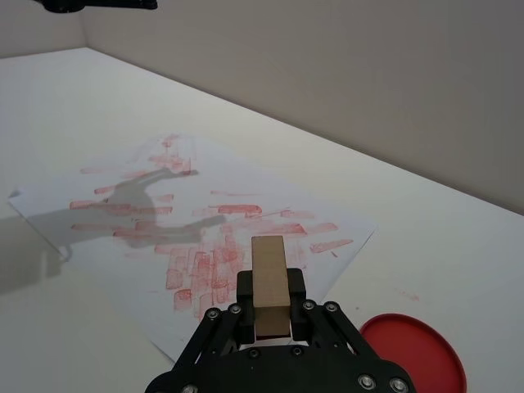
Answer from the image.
### What is the longest measurement of the stamp (mm)? Tell me briefly.
50 mm, roughly.

### please estimate depth for the stamp
Use mm. Tell me briefly.
155 mm or so.

### Is the stamp's width under 30 mm?
yes

### Please report the distance between the lens and the paper. Use mm. Answer in a sentence.
The paper sits about 298 mm away.

